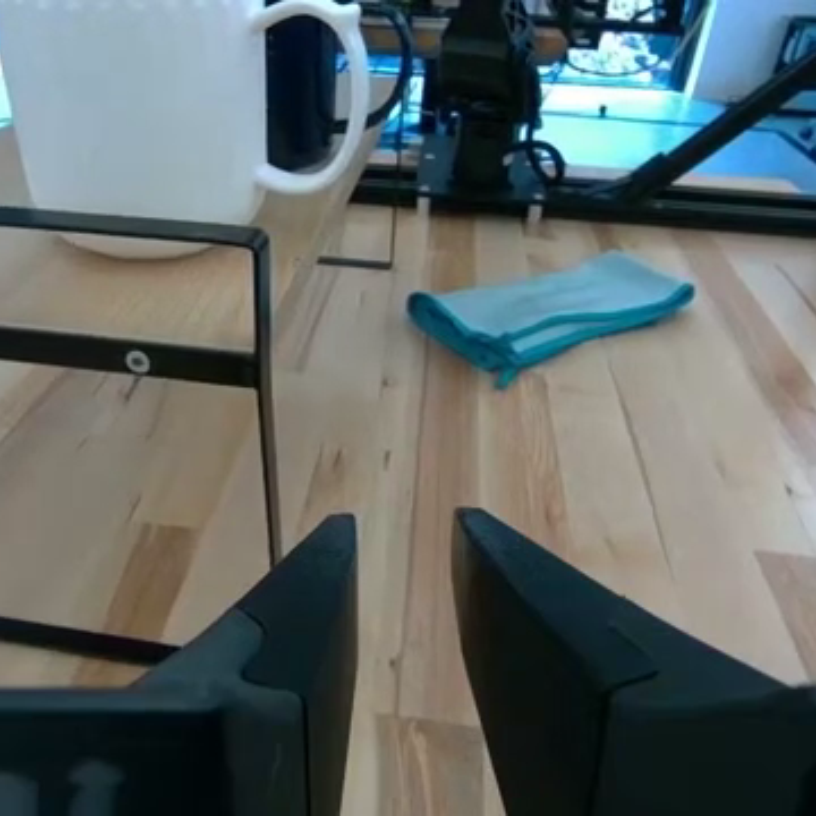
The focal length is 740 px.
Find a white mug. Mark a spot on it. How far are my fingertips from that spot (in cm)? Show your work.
Where the fingertips would meet: at (402, 544), depth ≈ 11.0 cm
White mug: at (132, 71), depth ≈ 21.0 cm
Forward = object depth − fingertip depth = 21.0 − 11.0 = 10.0 cm
Right of the fingertips ≈ -6.8 cm
Down from the fingertips ≈ -11.8 cm
Total distance = √(forward² + right² + down²) = √(10.0² + (-6.8)² + (-11.8)²) = 16.9 cm
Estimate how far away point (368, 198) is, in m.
0.75
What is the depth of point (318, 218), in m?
0.29
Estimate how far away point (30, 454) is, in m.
0.40
